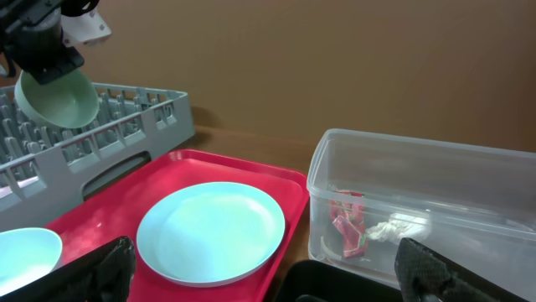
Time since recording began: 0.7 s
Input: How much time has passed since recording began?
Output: 0.7 s
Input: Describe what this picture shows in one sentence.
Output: A robot gripper's view of a table with a pale round plate on a red tray, a grey dish rack, a clear plastic container with a few items inside, and another robotic gripper holding a pale green bowl.
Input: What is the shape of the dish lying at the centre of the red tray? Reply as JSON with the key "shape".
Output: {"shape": "round"}
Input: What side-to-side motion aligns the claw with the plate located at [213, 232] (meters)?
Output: About 0.07 m to the left.
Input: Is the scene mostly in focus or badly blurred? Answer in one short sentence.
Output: The scene is mostly in focus.
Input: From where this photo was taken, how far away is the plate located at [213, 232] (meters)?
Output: About 0.36 m.
